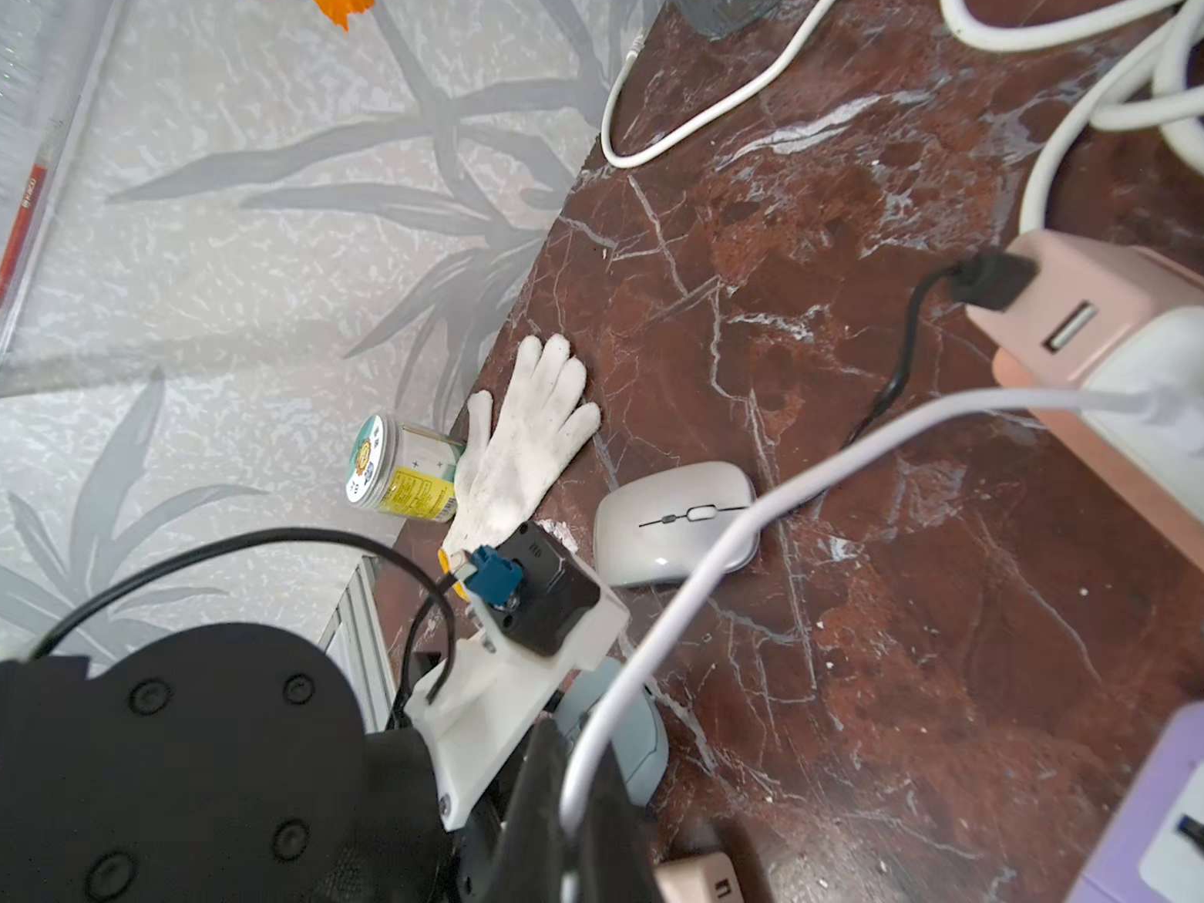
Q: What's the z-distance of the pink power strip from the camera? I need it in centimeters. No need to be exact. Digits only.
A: 13
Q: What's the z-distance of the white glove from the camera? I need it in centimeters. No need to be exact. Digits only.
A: 43
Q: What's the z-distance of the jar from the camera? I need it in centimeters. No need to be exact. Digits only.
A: 45
